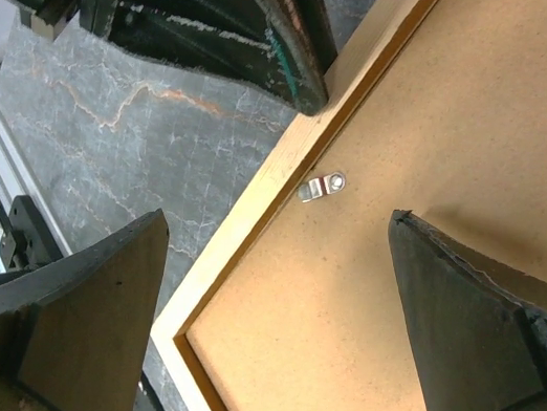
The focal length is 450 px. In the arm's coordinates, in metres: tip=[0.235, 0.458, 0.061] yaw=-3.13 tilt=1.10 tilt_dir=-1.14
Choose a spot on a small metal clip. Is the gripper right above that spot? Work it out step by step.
Small metal clip: pixel (319, 187)
Spot straight below the gripper: (340, 217)
Offset right in the picture ≈ -0.009 m
Offset up in the picture ≈ 0.012 m
Picture right, in the arm's axes = (cos(yaw), sin(yaw)) = (cos(-3.13), sin(-3.13)) = (-1.000, -0.012)
Picture up, in the arm's axes = (-sin(yaw), cos(yaw)) = (0.012, -1.000)
Move = offset right × picture right + offset up × picture up = -0.009 × (-1.000, -0.012) + 0.012 × (0.012, -1.000) = (0.009, -0.012) m
Target = tip + move = (0.235, 0.458) + (0.009, -0.012) = (0.244, 0.446) m
Length of the move = √(0.009² + (-0.012)²) = 0.015 m
Lined up (within 0.02 m)? 0.015 < 0.02, so yes
